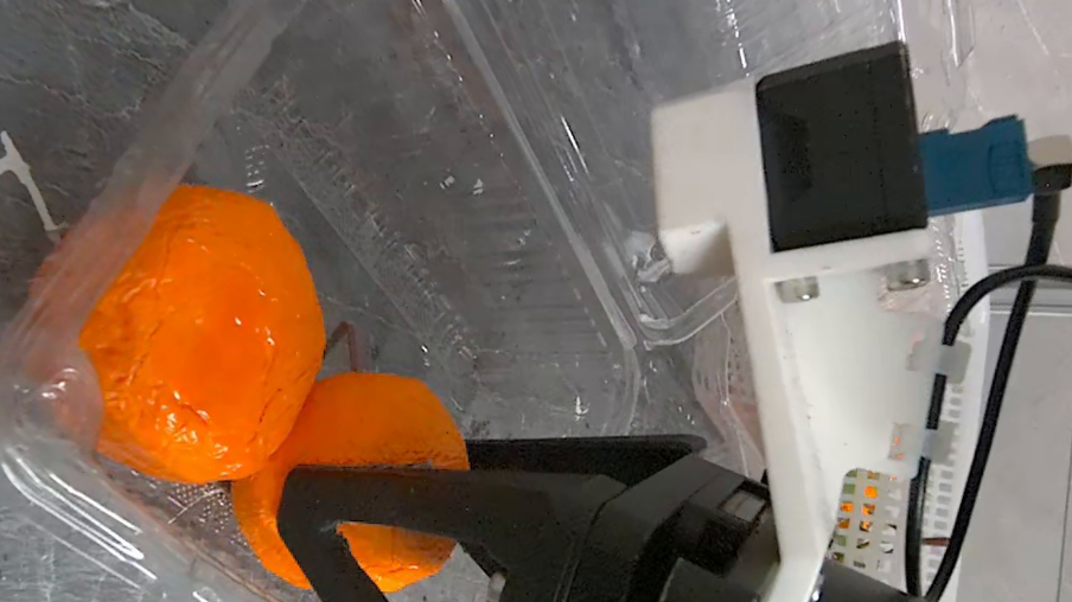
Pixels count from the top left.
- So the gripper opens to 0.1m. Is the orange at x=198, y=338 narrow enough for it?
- yes
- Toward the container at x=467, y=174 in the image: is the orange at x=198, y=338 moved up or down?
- up
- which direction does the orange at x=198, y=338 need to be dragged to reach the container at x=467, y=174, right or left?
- right
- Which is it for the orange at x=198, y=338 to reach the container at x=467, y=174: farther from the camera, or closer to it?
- farther
